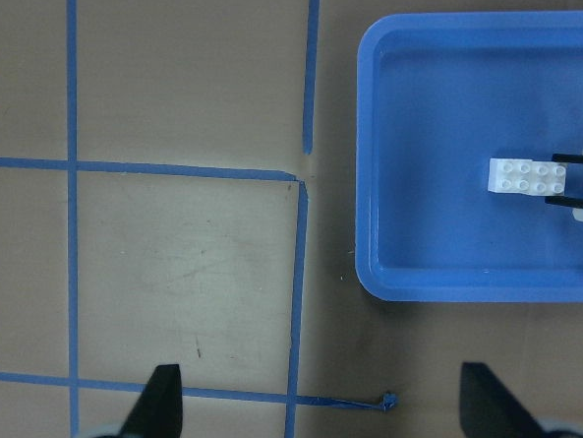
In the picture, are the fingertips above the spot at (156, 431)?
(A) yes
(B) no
A
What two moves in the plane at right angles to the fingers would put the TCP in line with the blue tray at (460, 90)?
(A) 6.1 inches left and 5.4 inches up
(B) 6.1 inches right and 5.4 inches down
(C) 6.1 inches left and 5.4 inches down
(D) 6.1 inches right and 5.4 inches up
D
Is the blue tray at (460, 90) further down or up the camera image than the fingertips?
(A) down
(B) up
B
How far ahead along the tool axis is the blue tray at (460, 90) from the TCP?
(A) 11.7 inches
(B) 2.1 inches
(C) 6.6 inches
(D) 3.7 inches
A
